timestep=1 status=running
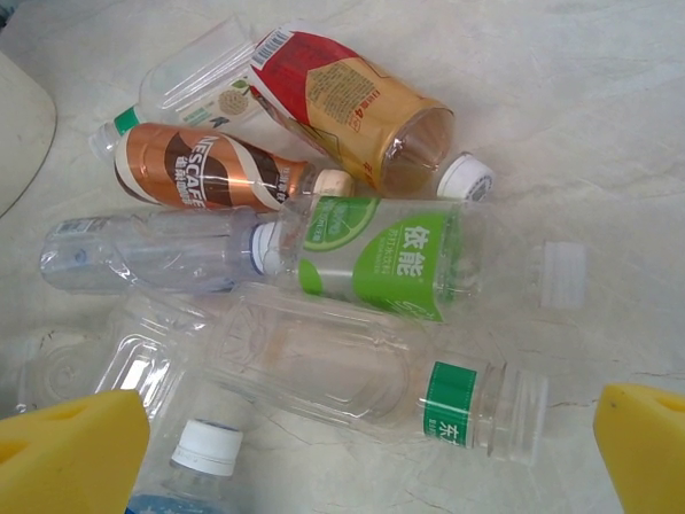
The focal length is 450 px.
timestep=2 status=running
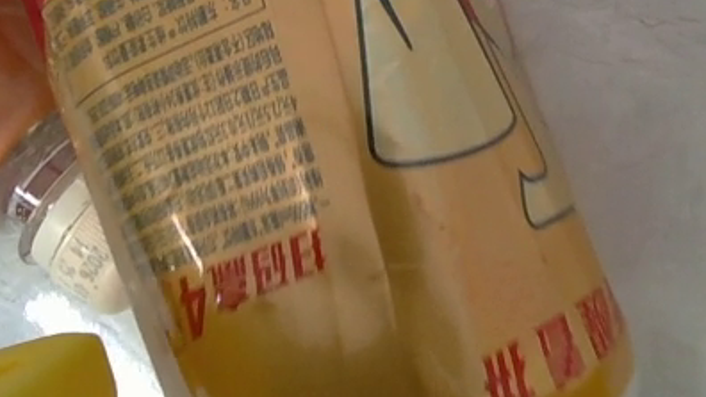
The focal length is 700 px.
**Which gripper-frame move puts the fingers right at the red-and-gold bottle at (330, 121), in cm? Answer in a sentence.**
Head 1.2 centimetres to the left, 3.7 centimetres up and 0.0 centimetres back.

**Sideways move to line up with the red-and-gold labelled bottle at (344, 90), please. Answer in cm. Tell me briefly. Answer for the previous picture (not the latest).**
Maybe 1.3 centimetres to the left.

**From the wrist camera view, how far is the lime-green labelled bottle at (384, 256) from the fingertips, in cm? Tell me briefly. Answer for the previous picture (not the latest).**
Close to 13.0 centimetres.

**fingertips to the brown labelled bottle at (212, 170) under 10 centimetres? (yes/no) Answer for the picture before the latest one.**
No

